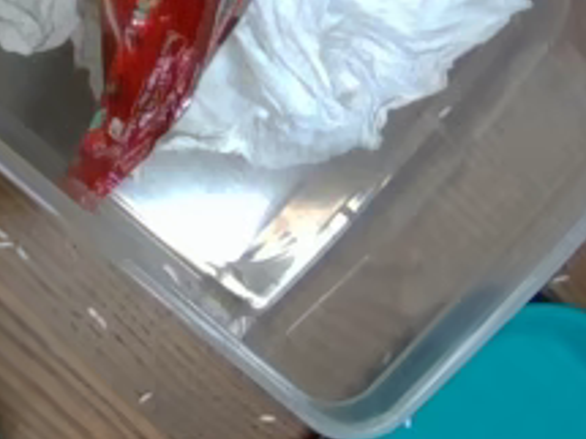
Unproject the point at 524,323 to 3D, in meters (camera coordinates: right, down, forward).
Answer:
(0.089, 0.041, 0.386)

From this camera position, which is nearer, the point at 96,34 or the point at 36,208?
the point at 96,34

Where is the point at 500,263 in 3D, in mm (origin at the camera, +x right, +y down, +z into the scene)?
(57, 13, 277)

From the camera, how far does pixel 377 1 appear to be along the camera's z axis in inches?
13.09

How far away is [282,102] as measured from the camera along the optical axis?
0.310 m

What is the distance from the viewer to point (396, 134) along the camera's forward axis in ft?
1.177

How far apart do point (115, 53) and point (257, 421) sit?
16.5 cm

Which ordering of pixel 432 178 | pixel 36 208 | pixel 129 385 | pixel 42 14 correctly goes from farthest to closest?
pixel 432 178 > pixel 129 385 > pixel 36 208 > pixel 42 14

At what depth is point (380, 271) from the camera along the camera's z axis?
1.215ft

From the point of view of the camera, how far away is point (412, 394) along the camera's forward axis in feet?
0.858

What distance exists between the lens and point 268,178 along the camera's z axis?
1.135 feet

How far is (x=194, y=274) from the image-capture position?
1.126 ft

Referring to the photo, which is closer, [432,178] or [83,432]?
[83,432]

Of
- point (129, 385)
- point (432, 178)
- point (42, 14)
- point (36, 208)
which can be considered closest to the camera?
point (42, 14)

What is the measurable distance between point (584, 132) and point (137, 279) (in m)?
0.158

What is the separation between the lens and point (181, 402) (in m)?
0.352

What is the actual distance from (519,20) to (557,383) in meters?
0.149

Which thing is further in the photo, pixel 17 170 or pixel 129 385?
pixel 129 385

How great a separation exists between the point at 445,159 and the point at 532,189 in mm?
33

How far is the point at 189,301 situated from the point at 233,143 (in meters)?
0.063

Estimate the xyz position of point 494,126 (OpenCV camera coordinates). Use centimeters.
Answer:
(7.3, -3.5, 36.3)

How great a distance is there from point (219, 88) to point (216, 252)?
0.067 metres

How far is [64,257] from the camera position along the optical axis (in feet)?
1.075
